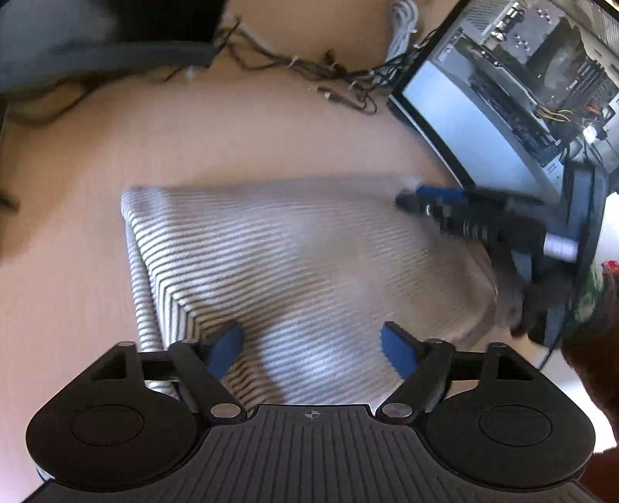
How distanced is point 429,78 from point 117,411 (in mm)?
514

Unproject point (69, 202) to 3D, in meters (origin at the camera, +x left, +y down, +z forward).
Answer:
(0.179, -0.039, 0.162)

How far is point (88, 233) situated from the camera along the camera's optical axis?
0.159 m

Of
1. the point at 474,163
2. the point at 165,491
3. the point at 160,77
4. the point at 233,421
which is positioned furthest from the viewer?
the point at 474,163

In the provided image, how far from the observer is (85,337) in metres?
0.129

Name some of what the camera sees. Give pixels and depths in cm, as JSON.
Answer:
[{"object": "open computer case", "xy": [524, 84], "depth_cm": 26.3}, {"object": "tan table", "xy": [231, 134], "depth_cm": 26.1}, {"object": "black-and-white striped garment", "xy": [294, 256], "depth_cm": 16.6}]

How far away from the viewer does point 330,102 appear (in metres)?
0.375

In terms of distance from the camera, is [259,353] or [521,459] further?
[259,353]

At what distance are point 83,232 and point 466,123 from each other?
465 millimetres

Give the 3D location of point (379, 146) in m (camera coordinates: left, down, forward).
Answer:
(-0.092, -0.140, 0.363)

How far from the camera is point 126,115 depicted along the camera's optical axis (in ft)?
0.731

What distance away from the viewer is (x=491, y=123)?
1.051ft

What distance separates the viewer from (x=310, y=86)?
0.376m

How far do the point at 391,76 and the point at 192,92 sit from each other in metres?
0.347

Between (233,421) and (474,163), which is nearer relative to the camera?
(233,421)

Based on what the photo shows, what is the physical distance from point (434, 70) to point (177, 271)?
0.459m

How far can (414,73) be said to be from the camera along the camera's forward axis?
1.299 feet

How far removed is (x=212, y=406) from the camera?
0.062m
